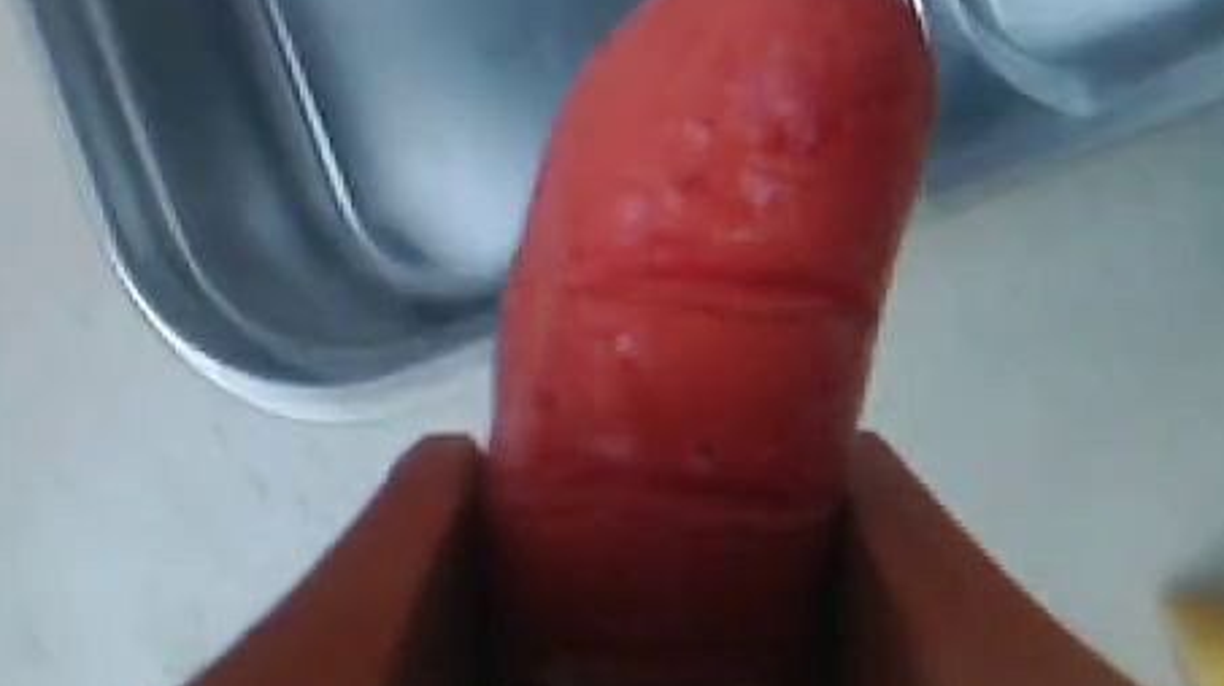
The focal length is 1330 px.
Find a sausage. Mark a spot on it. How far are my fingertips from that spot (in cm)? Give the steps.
Where the fingertips would meet: at (651, 541), depth ≈ 12.0 cm
Sausage: at (730, 171), depth ≈ 9.1 cm
Forward = object depth − fingertip depth = 9.1 − 12.0 = -2.9 cm
Right of the fingertips ≈ 0.5 cm
Down from the fingertips ≈ -3.3 cm
Total distance = √(forward² + right² + down²) = √((-2.9)² + 0.5² + (-3.3)²) = 4.4 cm
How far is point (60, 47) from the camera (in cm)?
20.8
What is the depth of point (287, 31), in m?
0.27
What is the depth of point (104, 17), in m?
0.22
